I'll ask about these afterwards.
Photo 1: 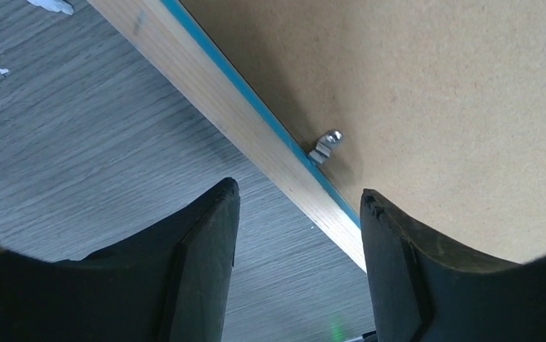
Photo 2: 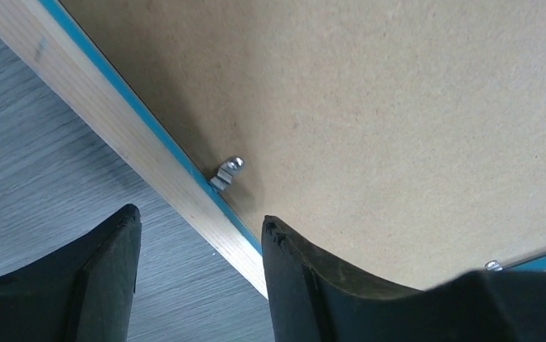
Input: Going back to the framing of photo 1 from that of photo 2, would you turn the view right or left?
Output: left
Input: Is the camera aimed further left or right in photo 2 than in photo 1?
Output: right
